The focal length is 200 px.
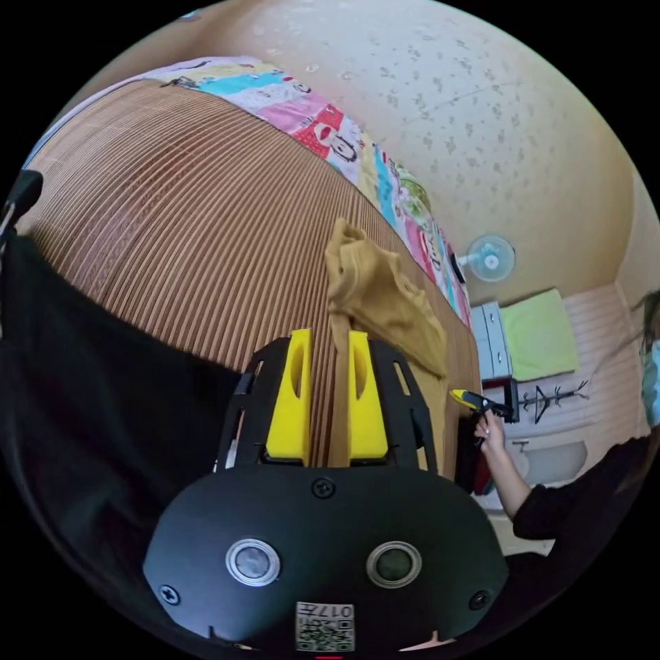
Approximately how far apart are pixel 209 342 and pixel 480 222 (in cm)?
194.4

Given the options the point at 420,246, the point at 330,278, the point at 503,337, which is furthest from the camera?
the point at 503,337

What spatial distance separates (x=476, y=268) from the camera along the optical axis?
1289 millimetres

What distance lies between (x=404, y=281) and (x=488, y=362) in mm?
2191

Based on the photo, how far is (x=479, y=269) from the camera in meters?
1.263

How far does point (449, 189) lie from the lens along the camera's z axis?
1045 mm

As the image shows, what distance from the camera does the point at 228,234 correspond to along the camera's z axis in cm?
22.0

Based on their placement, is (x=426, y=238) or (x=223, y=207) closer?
(x=223, y=207)

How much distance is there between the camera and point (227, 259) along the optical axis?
21.4 cm

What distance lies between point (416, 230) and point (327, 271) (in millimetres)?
794

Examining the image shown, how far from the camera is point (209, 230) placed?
0.202 metres

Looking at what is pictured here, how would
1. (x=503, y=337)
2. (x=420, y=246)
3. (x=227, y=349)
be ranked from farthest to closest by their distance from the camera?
(x=503, y=337) > (x=420, y=246) > (x=227, y=349)

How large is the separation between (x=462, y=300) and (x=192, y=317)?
1536 mm

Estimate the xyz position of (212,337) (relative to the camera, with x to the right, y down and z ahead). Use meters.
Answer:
(-0.126, 0.007, 0.187)

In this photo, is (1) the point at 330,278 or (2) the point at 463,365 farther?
(2) the point at 463,365

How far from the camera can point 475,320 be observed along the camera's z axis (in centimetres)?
209.7

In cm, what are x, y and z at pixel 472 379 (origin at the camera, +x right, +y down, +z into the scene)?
(87.3, 29.9, 98.3)

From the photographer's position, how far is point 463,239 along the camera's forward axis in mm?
1409

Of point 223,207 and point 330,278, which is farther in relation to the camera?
point 330,278

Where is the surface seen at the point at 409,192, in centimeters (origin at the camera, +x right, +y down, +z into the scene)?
(43.6, -76.7, 88.3)

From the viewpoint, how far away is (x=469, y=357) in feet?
3.309

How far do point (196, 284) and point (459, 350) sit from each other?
1086mm

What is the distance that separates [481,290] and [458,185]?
1.450 m
